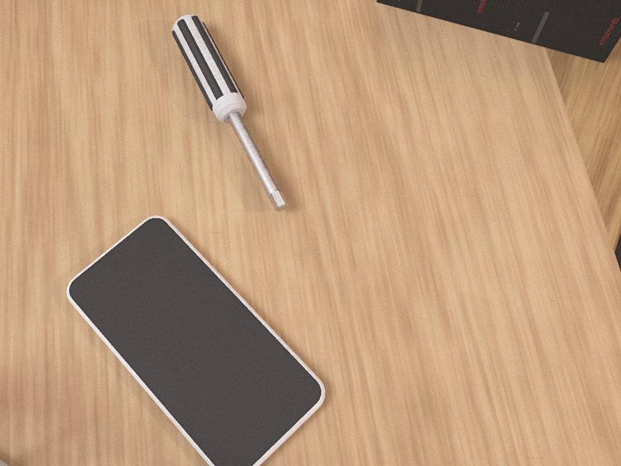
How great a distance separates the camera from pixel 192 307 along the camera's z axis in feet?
1.28

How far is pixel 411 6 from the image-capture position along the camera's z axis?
18.51 inches

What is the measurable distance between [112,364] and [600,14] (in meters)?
0.35

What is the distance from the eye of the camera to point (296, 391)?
0.37 metres

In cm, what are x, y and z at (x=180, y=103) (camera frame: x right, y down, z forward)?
(-8.4, -8.3, 44.9)

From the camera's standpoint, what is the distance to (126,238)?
0.41 metres

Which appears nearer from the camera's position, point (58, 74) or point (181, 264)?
point (181, 264)

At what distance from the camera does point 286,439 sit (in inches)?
14.40

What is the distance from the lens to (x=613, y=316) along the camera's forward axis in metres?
0.40

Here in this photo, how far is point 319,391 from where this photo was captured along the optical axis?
1.223 ft

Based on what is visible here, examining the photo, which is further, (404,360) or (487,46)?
(487,46)

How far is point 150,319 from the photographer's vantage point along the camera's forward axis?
1.273 ft

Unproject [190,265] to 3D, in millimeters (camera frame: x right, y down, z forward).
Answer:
(-69, 18, 400)

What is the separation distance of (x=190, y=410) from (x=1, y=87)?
0.25 m

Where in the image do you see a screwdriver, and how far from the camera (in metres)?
[223,95], 0.427 metres

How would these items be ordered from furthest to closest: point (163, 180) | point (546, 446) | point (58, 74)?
point (58, 74)
point (163, 180)
point (546, 446)

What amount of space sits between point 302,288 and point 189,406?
0.09m

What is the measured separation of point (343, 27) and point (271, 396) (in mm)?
250
